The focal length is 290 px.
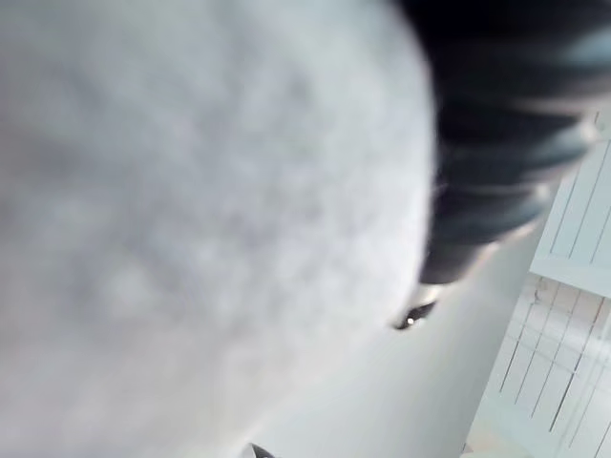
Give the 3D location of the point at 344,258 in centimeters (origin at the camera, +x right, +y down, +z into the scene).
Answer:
(0.8, 0.5, 7.6)

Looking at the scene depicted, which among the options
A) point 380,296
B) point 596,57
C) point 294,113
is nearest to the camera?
point 596,57

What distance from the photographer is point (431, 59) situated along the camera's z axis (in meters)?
0.061

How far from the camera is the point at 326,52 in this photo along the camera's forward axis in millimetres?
61

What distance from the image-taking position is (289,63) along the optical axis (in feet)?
0.192

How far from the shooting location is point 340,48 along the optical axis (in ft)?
0.202

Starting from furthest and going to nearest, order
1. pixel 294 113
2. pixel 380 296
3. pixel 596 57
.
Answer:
pixel 380 296, pixel 294 113, pixel 596 57

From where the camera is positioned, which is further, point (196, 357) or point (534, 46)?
point (196, 357)

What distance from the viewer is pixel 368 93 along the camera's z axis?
67mm

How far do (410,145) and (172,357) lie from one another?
70 millimetres

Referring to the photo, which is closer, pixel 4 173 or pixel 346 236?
pixel 4 173

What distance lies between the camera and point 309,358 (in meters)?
0.063

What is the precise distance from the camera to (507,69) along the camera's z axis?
44mm

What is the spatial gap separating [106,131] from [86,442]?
2.42 inches

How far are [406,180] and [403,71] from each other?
0.026 metres

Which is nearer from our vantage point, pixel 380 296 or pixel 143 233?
pixel 143 233

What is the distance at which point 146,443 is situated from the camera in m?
0.065

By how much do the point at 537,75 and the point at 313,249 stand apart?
5.2 cm

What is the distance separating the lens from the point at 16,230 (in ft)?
0.152

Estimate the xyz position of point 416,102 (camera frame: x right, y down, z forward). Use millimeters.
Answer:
(22, -29, 62)

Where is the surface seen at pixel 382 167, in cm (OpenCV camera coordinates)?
(1.8, -1.8, 7.4)

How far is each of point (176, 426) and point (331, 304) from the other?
0.153 ft
